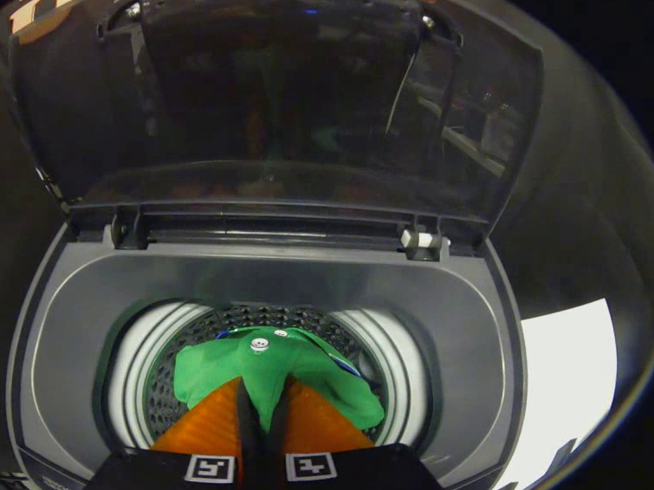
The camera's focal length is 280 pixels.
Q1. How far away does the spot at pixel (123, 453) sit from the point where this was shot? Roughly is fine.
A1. about 0.04 metres

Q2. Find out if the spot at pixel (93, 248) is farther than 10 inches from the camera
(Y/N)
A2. N

